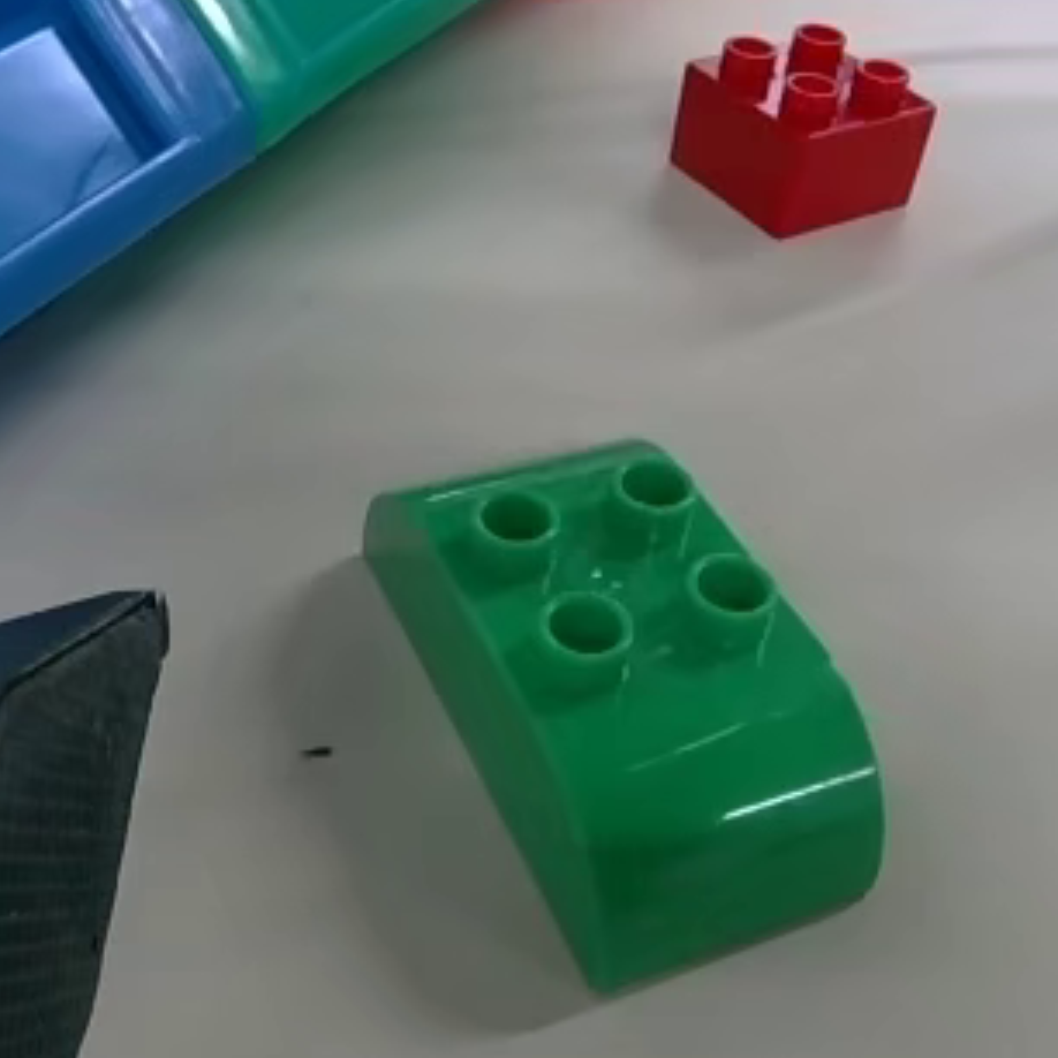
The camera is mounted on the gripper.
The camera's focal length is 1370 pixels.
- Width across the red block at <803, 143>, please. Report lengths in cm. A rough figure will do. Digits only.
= 4
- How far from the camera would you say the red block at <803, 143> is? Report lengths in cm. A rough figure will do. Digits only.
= 21
